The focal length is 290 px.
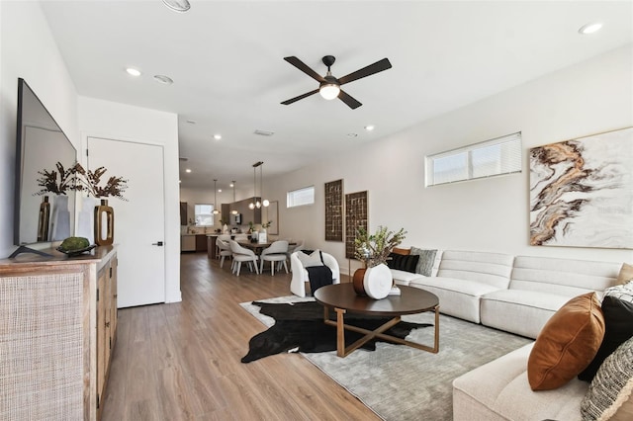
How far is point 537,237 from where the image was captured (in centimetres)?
353

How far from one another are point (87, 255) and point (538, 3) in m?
3.72

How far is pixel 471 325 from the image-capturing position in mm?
3400

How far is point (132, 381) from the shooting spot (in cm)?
229

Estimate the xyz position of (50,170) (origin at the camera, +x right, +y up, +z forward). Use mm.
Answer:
(-1899, 286, 2086)

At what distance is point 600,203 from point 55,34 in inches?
217

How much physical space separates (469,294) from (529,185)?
1.57 m

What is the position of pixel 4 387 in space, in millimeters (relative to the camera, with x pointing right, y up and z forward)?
(-1364, -776, 1275)

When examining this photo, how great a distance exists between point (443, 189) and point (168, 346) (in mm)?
4307

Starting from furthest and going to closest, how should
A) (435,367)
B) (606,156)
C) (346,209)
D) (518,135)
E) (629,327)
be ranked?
(346,209) → (518,135) → (606,156) → (435,367) → (629,327)

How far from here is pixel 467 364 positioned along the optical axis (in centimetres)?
249

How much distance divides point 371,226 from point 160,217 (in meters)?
3.87

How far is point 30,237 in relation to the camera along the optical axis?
1755 millimetres

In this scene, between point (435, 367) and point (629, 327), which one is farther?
point (435, 367)

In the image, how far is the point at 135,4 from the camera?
227cm

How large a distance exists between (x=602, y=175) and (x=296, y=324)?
367 cm

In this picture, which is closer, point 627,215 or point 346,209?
point 627,215

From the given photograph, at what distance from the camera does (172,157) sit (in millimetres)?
4512

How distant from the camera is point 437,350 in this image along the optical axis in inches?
106

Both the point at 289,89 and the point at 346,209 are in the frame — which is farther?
the point at 346,209

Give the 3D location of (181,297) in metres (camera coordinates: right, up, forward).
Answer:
(-2.18, -1.42, 4.72)

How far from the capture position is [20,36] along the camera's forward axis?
1912mm

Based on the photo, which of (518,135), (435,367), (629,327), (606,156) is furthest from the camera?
(518,135)
